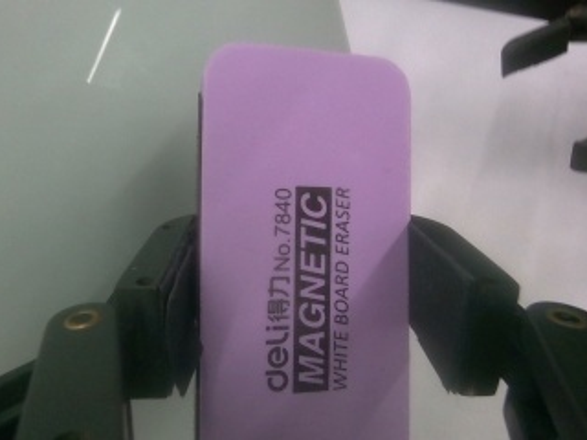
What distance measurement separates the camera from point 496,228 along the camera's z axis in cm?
28.9

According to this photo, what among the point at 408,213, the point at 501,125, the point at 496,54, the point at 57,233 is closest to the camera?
the point at 408,213

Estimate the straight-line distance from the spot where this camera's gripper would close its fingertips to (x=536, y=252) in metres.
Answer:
0.23

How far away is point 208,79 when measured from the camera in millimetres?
77

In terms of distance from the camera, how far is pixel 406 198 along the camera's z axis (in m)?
0.09

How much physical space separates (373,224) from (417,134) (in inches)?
10.99

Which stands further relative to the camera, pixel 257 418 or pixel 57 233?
pixel 57 233

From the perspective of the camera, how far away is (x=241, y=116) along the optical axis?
77 mm

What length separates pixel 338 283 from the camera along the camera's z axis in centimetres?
8.1

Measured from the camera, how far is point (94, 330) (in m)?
0.06

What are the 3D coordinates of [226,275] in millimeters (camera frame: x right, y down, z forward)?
(-13, 11, 75)

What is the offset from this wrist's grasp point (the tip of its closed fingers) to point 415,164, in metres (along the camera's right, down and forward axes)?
(0.095, -0.051, 0.208)

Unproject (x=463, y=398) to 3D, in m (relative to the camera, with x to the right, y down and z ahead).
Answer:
(0.092, 0.098, 0.224)

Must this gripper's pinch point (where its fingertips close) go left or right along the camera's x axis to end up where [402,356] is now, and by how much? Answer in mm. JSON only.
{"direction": "right", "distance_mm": 22}

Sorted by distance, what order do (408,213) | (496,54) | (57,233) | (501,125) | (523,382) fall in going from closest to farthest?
(523,382) < (408,213) < (57,233) < (501,125) < (496,54)

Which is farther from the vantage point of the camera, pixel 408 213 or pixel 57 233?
pixel 57 233

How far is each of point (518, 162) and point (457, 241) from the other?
28.5cm

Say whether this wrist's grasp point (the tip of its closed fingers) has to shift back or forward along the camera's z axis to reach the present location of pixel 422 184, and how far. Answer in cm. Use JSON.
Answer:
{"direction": "forward", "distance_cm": 19.6}

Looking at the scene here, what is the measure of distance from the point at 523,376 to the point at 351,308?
0.03 meters

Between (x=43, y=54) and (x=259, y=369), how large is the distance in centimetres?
10.3

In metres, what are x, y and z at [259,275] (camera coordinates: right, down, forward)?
(-0.007, 0.011, 0.077)

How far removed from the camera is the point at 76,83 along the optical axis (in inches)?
4.47

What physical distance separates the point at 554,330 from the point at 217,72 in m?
0.07

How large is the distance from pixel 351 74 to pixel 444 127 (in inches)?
11.39

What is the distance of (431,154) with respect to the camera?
32.8cm

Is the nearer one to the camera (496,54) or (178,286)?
(178,286)

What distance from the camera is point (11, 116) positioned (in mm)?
100
